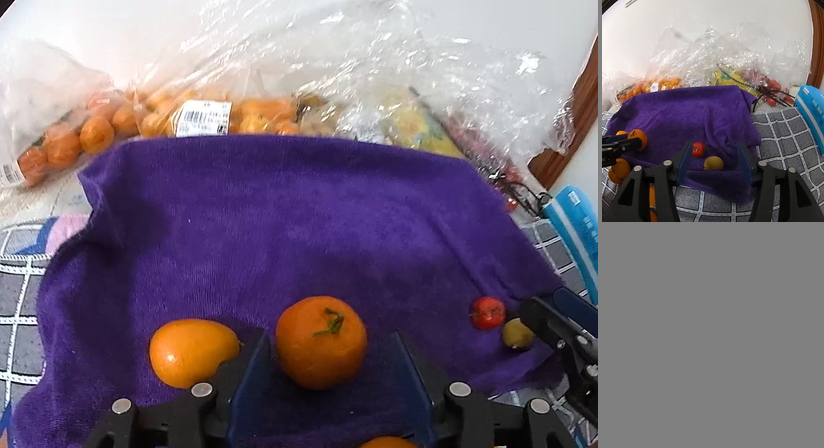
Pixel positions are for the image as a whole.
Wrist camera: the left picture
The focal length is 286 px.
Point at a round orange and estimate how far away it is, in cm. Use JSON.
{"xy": [321, 342], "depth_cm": 11.5}
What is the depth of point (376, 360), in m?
0.15
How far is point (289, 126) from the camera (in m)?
0.24
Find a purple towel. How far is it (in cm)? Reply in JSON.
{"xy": [289, 228], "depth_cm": 19.4}
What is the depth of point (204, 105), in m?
0.21
